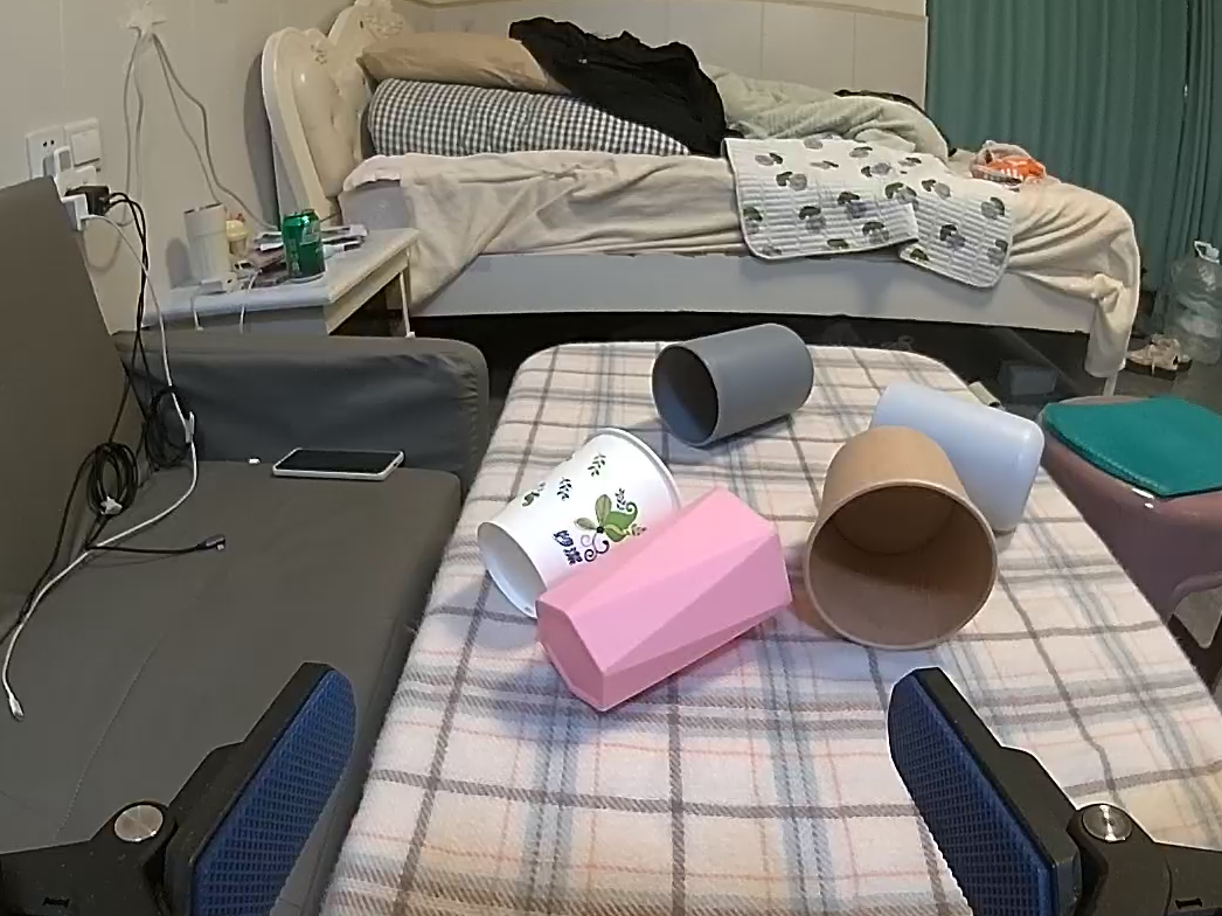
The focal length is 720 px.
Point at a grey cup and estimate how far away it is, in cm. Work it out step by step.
Location: (714, 386)
Opposite edges: (655, 403), (812, 362)
Size in pixels = √((812 - 655)² + (403 - 362)²) = 162 px
Physical size ≈ 11.6 cm
Distance from the camera = focal length × physical size / size in pixels = 720 × 11.6 / 162 = 51.6 cm
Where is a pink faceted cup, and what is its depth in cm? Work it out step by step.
Location: (707, 575)
Opposite edges: (554, 663), (777, 533)
Size in pixels = √((777 - 554)² + (663 - 533)²) = 258 px
Physical size ≈ 10.5 cm
Distance from the camera = focal length × physical size / size in pixels = 720 × 10.5 / 258 = 29.3 cm
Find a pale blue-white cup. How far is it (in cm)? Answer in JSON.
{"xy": [993, 449], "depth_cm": 36.6}
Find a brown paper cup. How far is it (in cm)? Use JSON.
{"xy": [902, 554], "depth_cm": 36.7}
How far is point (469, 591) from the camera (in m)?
0.35
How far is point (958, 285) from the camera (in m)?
1.49
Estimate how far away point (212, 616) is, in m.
0.61
